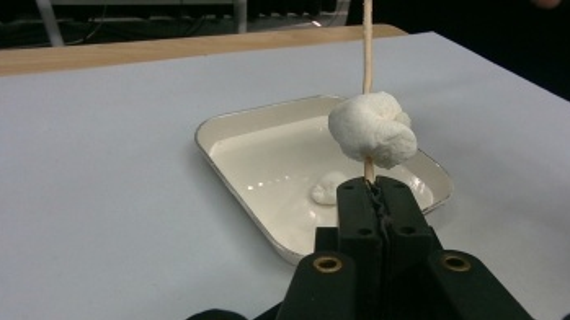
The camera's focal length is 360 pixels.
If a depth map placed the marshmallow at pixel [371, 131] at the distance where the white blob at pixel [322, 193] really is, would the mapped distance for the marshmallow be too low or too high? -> too high
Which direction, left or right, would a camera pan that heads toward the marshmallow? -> right
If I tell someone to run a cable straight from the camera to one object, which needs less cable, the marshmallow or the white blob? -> the marshmallow
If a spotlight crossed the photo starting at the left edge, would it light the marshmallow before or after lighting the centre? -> after
